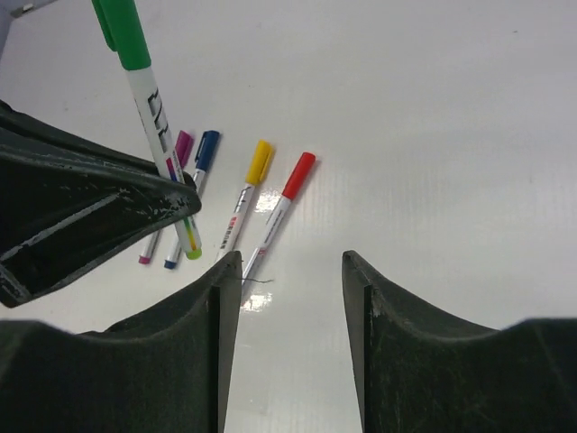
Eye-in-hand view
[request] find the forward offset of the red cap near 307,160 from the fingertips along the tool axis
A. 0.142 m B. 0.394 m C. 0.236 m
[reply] A. 0.142 m
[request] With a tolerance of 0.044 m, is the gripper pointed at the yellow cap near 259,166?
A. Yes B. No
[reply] B. No
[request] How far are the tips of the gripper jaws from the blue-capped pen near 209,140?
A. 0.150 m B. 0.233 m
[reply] B. 0.233 m
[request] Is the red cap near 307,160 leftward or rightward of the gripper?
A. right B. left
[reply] A. right
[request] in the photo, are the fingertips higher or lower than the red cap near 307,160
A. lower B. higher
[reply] A. lower
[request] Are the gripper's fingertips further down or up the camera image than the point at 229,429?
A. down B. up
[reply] B. up
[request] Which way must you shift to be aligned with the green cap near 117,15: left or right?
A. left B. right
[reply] A. left
